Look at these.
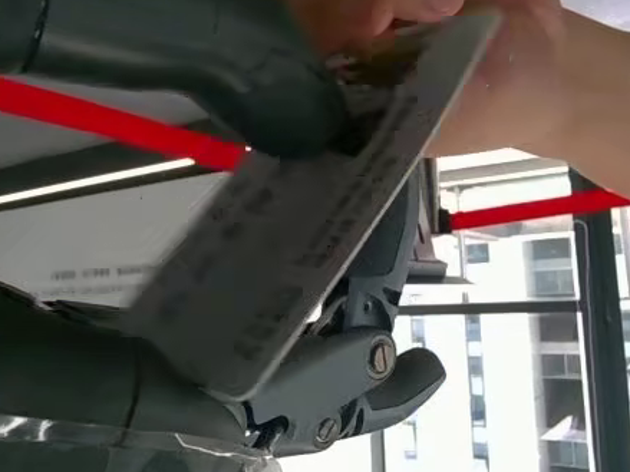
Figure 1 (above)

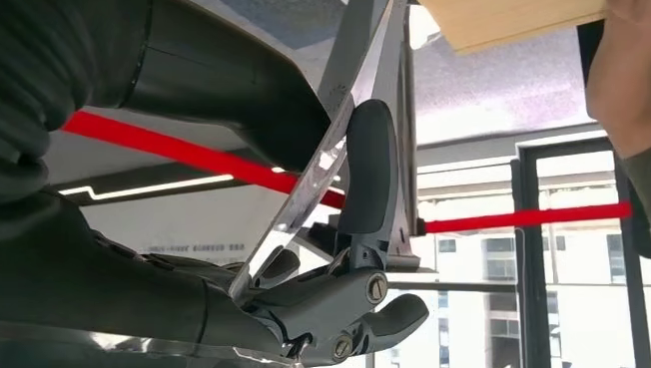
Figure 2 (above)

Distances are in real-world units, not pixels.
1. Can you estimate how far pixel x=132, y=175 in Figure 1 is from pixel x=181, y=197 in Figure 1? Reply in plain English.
~1.5 ft
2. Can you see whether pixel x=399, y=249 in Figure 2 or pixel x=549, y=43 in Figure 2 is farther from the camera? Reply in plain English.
My answer is pixel x=549, y=43 in Figure 2.
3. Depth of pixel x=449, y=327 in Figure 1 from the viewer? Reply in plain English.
Somewhere near 12.1 ft.
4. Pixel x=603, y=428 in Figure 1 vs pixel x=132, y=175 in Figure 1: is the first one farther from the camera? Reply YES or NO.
NO
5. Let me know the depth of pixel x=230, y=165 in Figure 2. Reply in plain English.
Approximately 3.1 ft.
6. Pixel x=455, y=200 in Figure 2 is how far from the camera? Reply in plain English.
Close to 12.5 ft.
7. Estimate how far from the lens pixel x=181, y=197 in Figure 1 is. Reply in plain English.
The depth is 11.6 ft.
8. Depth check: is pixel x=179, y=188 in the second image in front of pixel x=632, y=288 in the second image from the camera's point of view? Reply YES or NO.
NO
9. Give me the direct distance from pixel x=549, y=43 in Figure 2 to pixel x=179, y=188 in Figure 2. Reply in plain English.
approx 10.6 ft
